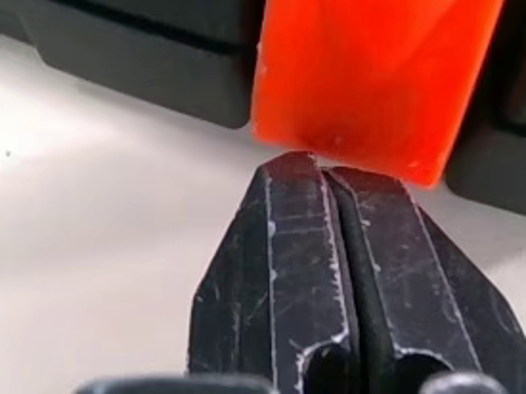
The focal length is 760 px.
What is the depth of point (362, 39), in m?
0.086
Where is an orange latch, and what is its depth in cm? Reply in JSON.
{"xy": [377, 54], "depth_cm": 8.7}
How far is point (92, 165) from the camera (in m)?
0.134
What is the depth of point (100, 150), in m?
0.135
